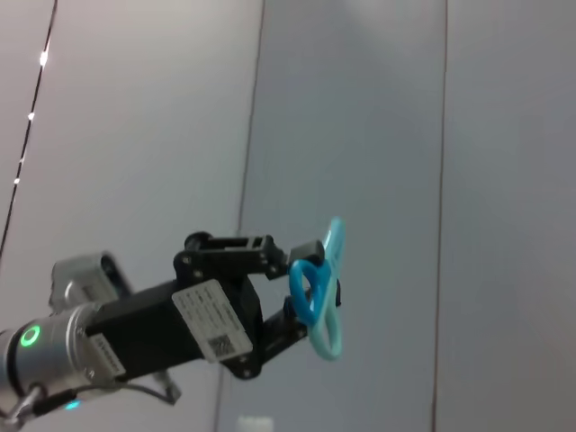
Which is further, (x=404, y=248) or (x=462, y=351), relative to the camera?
(x=404, y=248)

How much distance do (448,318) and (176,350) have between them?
0.361m

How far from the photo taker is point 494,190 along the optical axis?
1.975ft

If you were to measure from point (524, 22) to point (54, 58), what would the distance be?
2.085 feet

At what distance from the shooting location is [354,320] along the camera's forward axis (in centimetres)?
71.4

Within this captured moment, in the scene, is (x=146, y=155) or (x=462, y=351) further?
(x=146, y=155)

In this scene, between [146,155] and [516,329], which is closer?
[516,329]

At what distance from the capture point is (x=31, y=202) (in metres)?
0.771

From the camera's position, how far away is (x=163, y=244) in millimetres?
877

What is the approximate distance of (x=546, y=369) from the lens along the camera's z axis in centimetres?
51.6

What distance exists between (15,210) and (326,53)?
20.25 inches

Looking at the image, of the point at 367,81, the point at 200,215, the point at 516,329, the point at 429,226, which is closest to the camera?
the point at 516,329

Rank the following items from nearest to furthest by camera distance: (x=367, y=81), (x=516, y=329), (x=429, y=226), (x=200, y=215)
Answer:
(x=516, y=329), (x=429, y=226), (x=367, y=81), (x=200, y=215)

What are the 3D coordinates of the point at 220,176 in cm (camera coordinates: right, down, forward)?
(-12.7, -7.0, 95.0)

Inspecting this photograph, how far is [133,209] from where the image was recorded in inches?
33.61

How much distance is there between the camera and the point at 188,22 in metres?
0.939

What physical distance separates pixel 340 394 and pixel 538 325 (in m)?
0.275

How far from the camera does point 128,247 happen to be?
84.5 centimetres

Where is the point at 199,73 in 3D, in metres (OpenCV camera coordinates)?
(-0.163, -0.247, 0.942)

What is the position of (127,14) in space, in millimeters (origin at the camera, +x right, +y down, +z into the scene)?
(-265, -322, 876)

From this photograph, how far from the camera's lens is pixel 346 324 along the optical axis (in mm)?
723

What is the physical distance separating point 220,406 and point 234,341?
612 mm
